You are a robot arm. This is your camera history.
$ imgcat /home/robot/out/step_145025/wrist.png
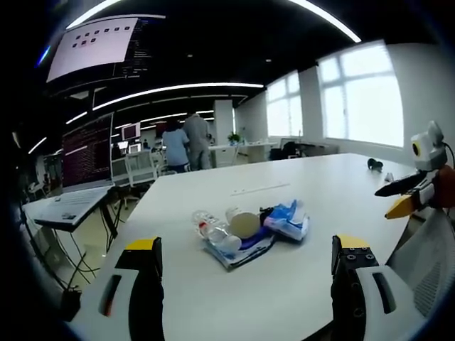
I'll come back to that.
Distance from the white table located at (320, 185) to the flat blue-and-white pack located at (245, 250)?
53.8 cm.
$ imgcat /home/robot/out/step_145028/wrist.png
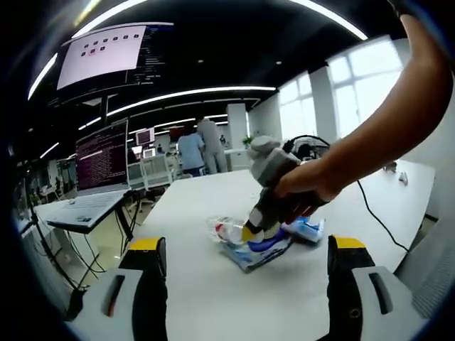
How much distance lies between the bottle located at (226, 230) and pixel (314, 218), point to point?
27.3 cm.
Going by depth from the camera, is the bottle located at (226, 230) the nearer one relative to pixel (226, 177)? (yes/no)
Yes.
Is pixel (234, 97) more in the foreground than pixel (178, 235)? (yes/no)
No.
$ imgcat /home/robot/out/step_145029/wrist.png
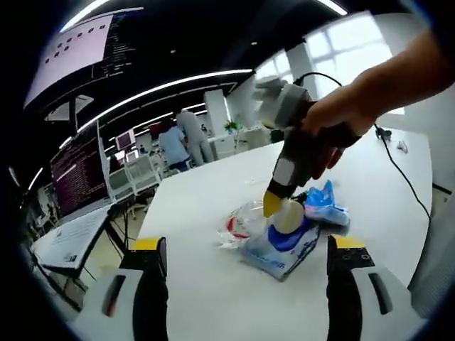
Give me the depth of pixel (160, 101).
451.3 cm.
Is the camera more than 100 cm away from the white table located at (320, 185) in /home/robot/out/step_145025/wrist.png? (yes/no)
No.
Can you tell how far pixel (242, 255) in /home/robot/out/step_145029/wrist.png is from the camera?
27.0 cm.
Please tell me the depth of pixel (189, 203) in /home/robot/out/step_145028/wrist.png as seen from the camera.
65.1 cm.
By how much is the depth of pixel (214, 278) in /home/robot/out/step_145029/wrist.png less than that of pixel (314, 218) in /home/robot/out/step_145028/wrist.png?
19.0 cm.
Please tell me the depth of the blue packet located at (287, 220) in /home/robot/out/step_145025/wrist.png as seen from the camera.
32.1 cm.
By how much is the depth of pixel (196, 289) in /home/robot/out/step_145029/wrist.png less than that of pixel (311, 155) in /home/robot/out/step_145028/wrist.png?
257.1 cm.
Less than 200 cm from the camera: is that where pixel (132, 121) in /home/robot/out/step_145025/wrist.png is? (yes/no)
No.
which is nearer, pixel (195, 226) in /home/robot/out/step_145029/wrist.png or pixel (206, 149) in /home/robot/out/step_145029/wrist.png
Pixel (195, 226) in /home/robot/out/step_145029/wrist.png.
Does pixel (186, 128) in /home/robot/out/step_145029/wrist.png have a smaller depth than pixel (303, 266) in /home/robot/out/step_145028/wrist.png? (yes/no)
No.
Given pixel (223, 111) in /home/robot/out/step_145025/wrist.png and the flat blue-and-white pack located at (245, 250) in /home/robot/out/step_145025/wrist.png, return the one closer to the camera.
The flat blue-and-white pack located at (245, 250) in /home/robot/out/step_145025/wrist.png.
